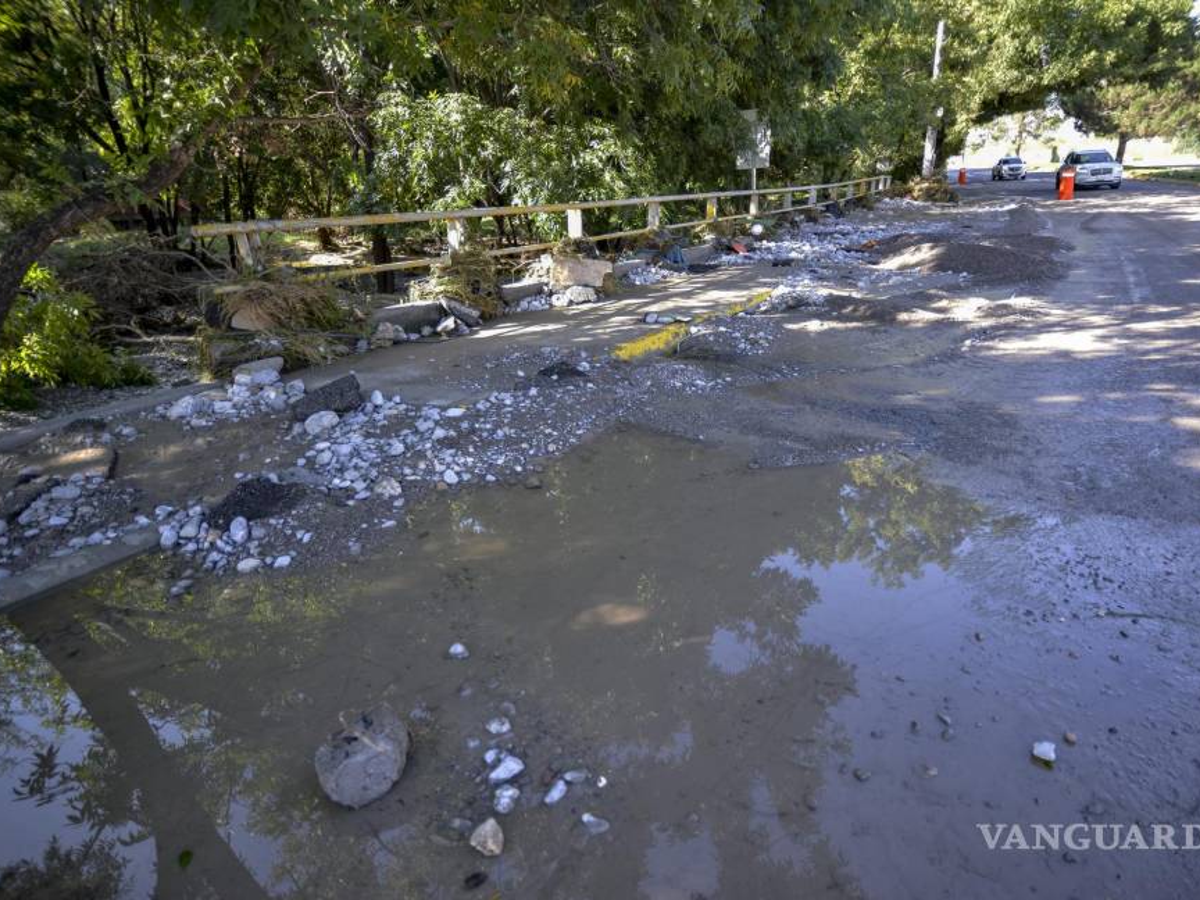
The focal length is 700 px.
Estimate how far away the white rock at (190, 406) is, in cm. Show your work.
Endpoints: (167, 417), (207, 397)
True size ≈ 32.0 cm
Size in the image = √((207 - 167)² + (417 - 397)²) = 45 px
Depth = focal length × true size / size in the image = 700 × 32.0 / 45 = 497.8 cm
